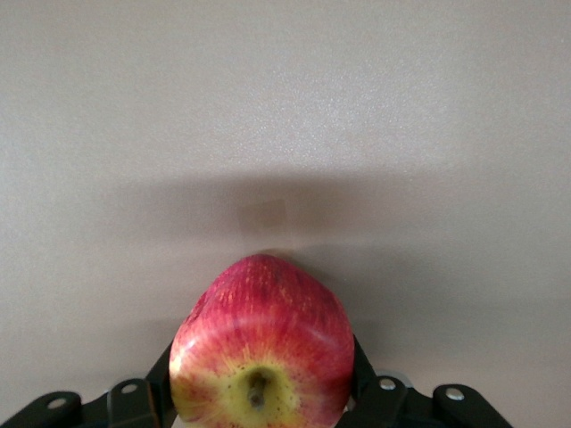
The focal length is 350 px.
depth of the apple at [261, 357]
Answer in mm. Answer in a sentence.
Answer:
That's 111 millimeters.
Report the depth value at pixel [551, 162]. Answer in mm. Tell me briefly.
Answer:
About 156 millimeters from the camera.
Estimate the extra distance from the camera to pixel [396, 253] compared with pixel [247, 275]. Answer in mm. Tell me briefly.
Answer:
About 35 millimeters.
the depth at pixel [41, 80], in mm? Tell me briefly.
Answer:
158 millimeters or so.
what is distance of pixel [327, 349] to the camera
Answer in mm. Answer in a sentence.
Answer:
The camera is 113 millimeters from pixel [327, 349].
